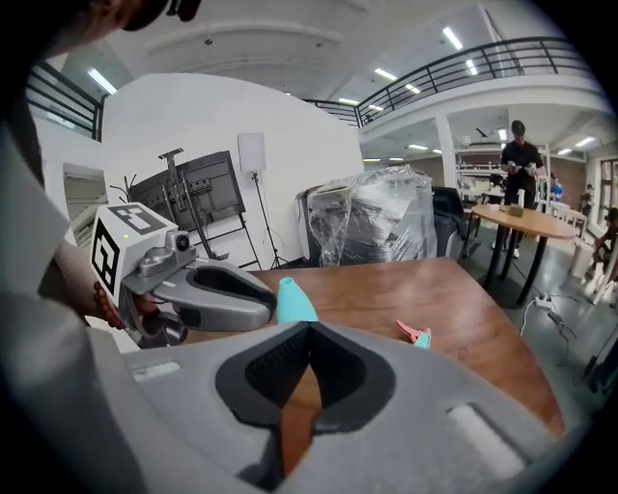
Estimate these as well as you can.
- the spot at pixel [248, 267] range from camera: 65 inches
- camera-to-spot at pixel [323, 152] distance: 74 inches
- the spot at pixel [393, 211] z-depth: 22 inches
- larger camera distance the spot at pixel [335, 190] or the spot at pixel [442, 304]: The spot at pixel [335, 190]
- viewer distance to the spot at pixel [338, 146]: 79 inches
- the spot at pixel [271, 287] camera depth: 20 inches
